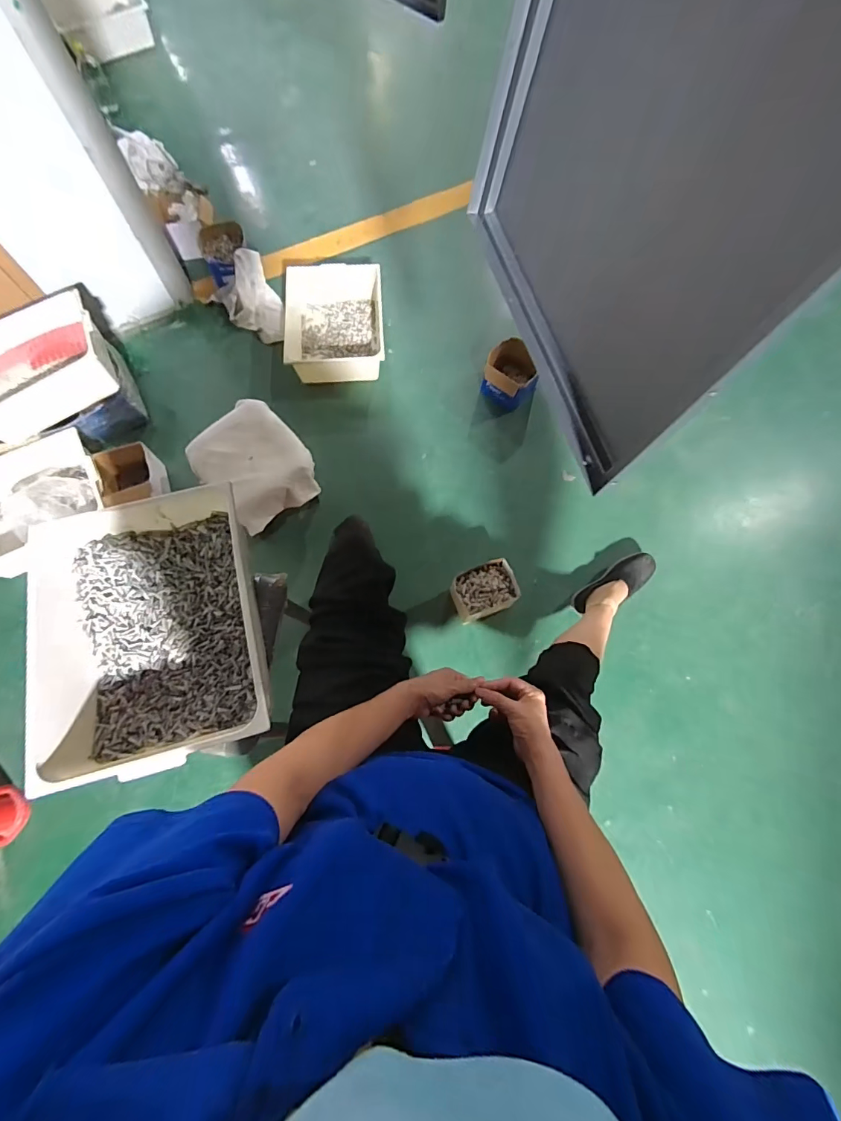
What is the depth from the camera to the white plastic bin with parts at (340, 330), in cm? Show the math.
Opposite edges: (333, 263), (333, 383)
True size across the view ≈ 37.3 cm
Size in the image = 383 − 263 = 120 px
Focal length ≈ 440 px
Distance = focal length × true size ÷ size in the image = 440 × 37.3 ÷ 120 = 136.8 cm
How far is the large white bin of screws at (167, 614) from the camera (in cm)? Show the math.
Opposite edges: (148, 498), (148, 775)
True size across the view ≈ 39.2 cm
Size in the image = 775 − 498 = 277 px
Distance = focal length × true size ÷ size in the image = 440 × 39.2 ÷ 277 = 62.3 cm
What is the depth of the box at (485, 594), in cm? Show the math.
Opposite edges: (453, 604), (516, 578)
True size across the view ≈ 16.8 cm
Size in the image = √((516 − 453)² + (604 − 578)²) = 68 px
Distance = focal length × true size ÷ size in the image = 440 × 16.8 ÷ 68 = 108.7 cm
